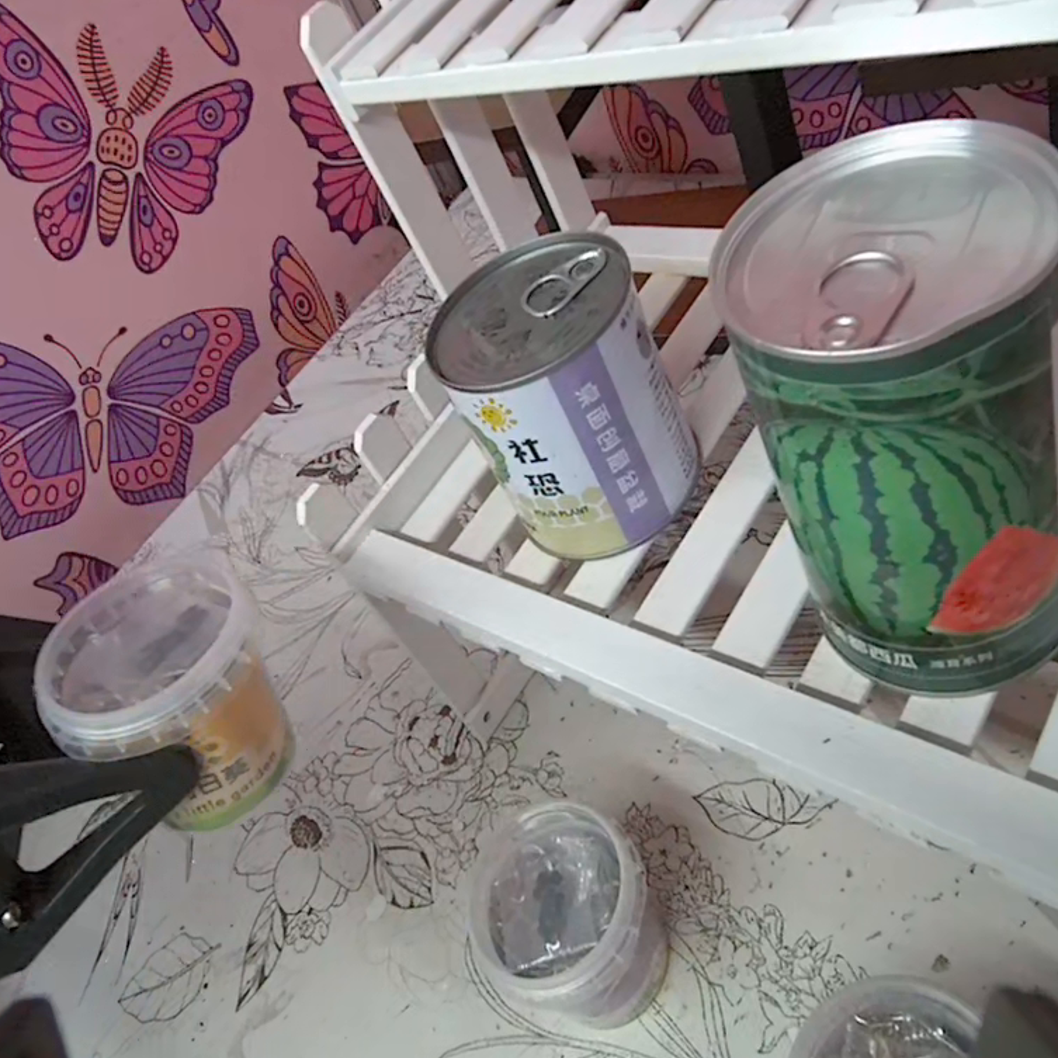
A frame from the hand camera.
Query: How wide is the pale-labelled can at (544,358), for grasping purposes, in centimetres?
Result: About 6.4 cm.
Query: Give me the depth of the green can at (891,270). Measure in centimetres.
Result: Approximately 20.2 cm.
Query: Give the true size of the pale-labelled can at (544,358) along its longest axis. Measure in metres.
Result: Around 0.108 m long.
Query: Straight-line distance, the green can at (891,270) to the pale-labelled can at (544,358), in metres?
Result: My estimate is 0.119 m.
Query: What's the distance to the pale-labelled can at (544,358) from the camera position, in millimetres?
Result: It's roughly 297 mm from the lens.
